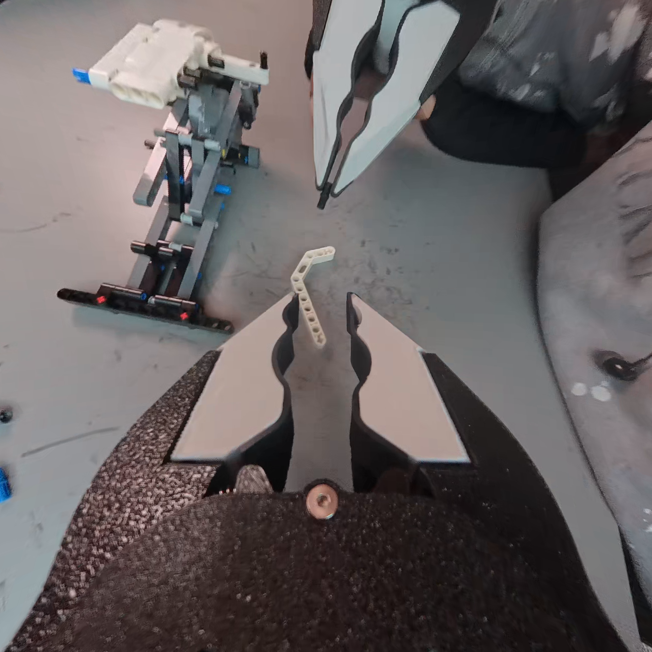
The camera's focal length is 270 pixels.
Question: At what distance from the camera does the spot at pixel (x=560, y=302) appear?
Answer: 0.195 m

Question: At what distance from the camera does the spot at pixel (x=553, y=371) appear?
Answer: 0.198 m

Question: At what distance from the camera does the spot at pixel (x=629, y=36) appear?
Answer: 0.217 m

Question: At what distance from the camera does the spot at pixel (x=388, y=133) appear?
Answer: 0.154 m

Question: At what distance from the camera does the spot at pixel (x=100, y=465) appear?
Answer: 0.143 m

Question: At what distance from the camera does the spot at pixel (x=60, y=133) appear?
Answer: 0.223 m

